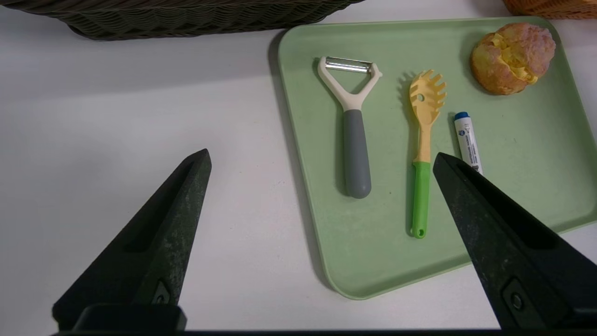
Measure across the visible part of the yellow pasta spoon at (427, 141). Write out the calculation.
Physical span ≈ 16.1 cm
Edges: (427, 71), (427, 219)
Span in the image = 219 − 71 = 148 px
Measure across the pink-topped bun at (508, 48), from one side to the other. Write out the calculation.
Physical span ≈ 7.1 cm
Edges: (499, 29), (527, 85)
Span in the image = √((527 − 499)² + (85 − 29)²) = 63 px
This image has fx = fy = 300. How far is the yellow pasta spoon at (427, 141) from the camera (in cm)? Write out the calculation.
Depth = focal length × physical span / span in the image = 300 × 16.1 / 148 = 32.6 cm
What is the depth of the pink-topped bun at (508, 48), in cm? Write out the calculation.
Depth = focal length × physical span / span in the image = 300 × 7.1 / 63 = 33.8 cm
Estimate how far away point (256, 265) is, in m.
0.263
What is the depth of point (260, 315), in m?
0.256
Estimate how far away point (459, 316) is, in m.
0.301
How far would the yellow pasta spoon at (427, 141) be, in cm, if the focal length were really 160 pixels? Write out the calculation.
Depth = focal length × physical span / span in the image = 160 × 16.1 / 148 = 17.4 cm
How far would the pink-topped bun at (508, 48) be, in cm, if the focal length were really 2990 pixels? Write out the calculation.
Depth = focal length × physical span / span in the image = 2990 × 7.1 / 63 = 337.0 cm
